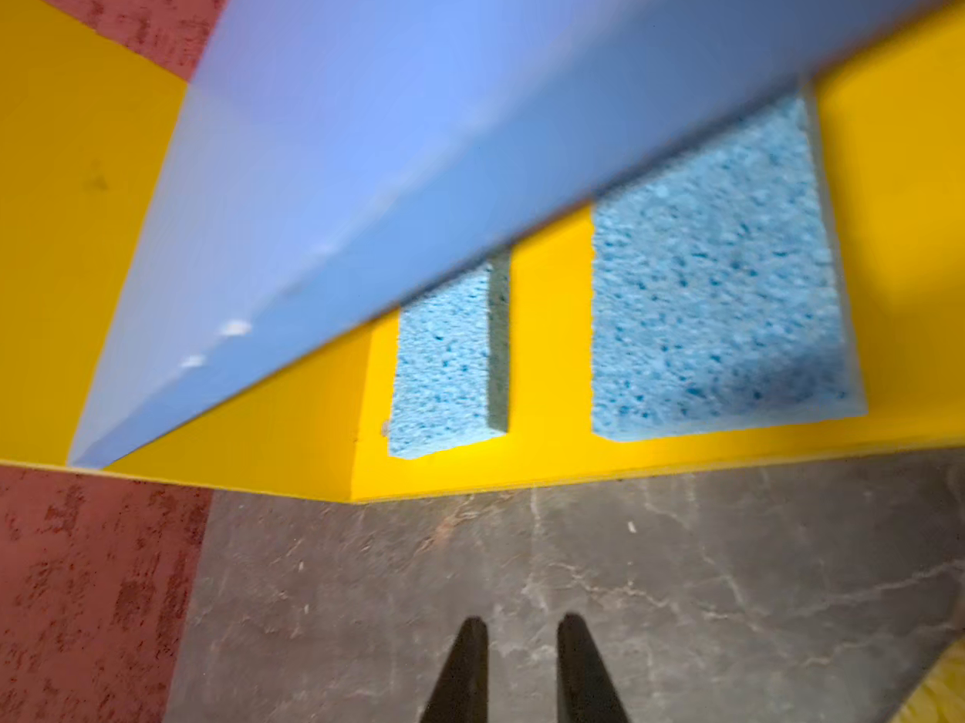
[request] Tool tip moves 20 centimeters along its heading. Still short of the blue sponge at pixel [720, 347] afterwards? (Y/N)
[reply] N.
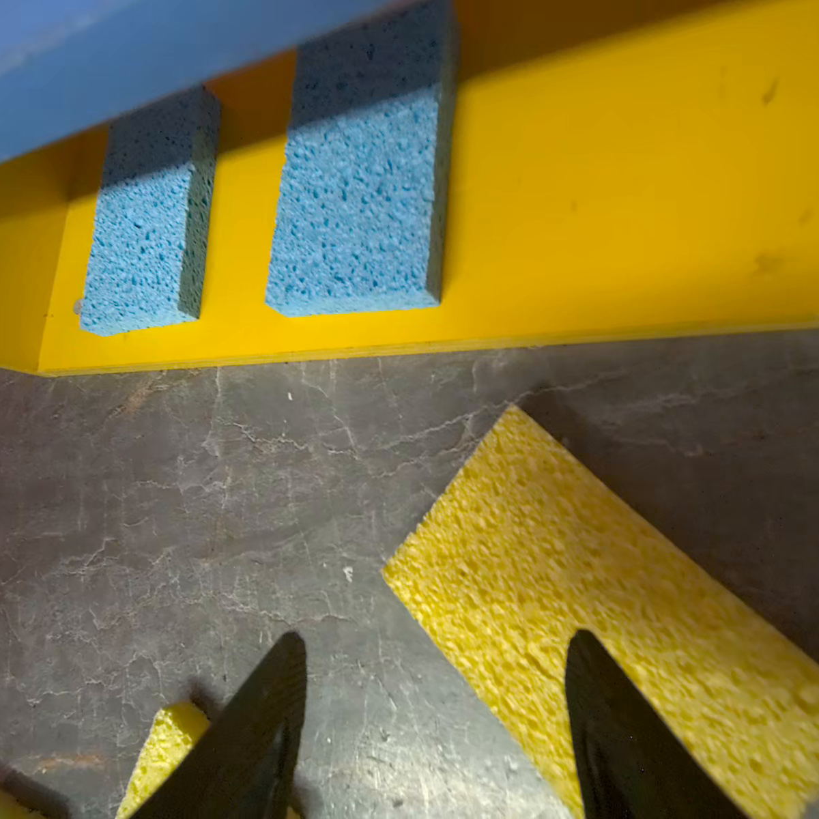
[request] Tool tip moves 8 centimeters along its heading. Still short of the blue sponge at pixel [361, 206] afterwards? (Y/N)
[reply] Y.
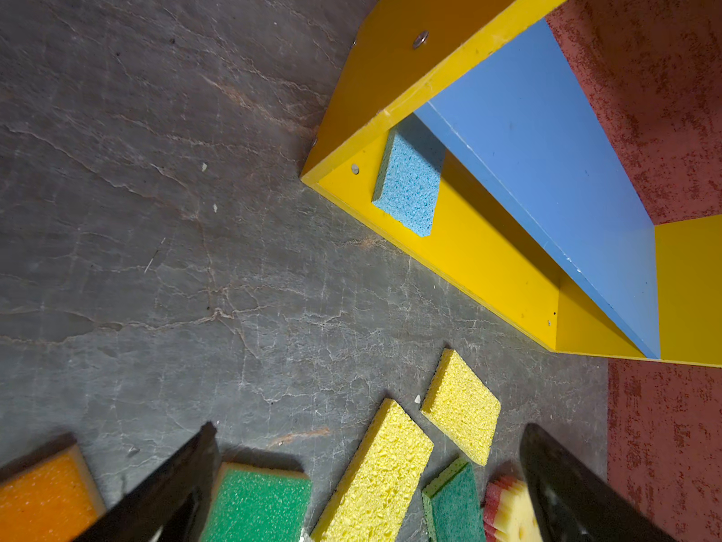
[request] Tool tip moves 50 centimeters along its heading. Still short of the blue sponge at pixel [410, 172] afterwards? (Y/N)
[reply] N.
